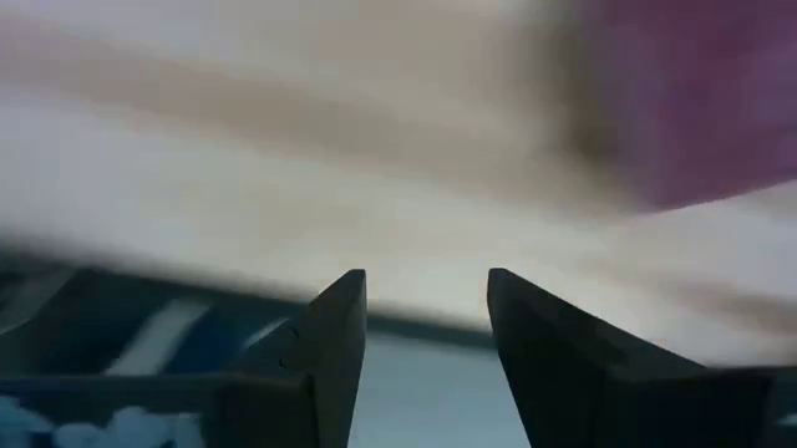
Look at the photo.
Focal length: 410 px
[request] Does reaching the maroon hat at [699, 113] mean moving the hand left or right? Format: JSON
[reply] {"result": "right"}
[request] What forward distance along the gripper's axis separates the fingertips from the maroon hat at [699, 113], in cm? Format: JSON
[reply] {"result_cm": 6}
